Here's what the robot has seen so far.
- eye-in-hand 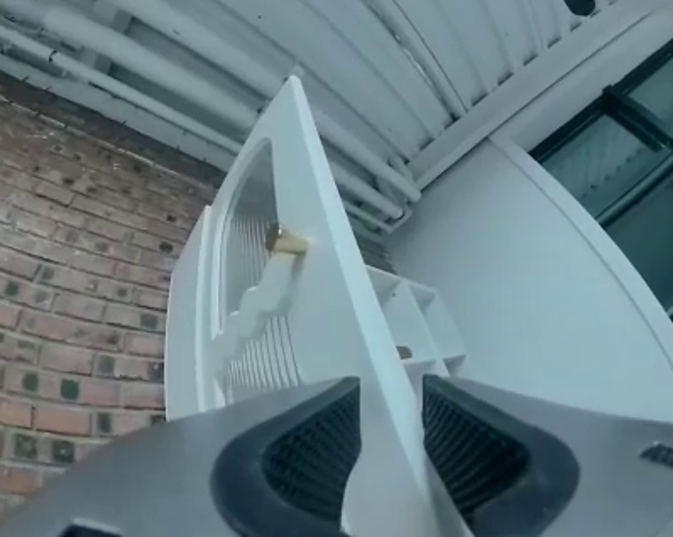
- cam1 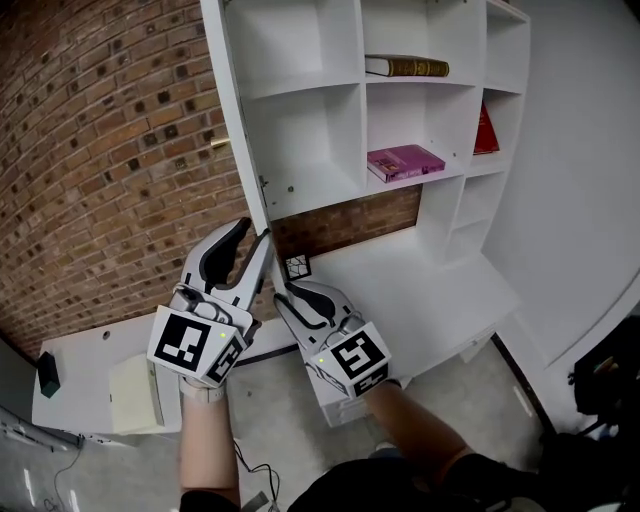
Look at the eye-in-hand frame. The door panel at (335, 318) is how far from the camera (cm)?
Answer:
12.8
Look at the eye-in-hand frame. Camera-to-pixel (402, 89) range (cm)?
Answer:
124.7
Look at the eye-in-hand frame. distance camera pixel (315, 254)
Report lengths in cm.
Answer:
14.3
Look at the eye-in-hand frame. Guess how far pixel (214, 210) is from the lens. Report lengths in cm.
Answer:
45.5
